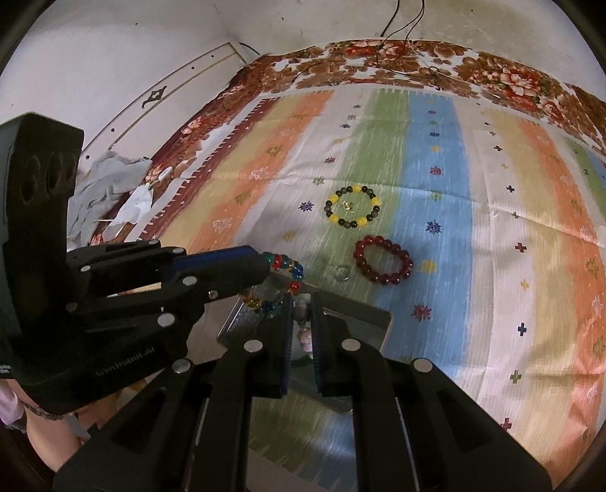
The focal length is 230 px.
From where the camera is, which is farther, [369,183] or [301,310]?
[369,183]

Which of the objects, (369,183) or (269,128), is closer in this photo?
(369,183)

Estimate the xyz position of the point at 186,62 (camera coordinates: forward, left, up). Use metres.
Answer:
(0.740, 0.552, 0.870)

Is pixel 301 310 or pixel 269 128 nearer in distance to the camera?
pixel 301 310

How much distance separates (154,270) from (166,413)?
0.09 m

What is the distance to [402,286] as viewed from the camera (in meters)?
0.25

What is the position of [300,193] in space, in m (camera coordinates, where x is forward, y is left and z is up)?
(0.372, 0.004, 0.083)

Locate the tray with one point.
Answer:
[379,322]

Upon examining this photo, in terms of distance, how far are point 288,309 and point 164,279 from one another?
2.80 inches

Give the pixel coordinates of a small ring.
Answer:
(343, 271)

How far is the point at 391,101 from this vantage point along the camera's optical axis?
0.47 meters

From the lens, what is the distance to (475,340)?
18.1 cm

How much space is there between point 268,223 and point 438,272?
9.80 inches

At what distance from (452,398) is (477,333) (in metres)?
0.20

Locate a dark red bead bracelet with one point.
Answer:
(383, 261)

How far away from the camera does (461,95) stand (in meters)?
0.44

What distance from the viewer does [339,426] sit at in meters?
0.18

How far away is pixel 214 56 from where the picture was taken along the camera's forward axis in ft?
2.73

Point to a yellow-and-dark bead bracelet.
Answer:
(352, 206)

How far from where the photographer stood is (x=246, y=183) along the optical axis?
0.43 m

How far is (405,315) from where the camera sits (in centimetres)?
22.8
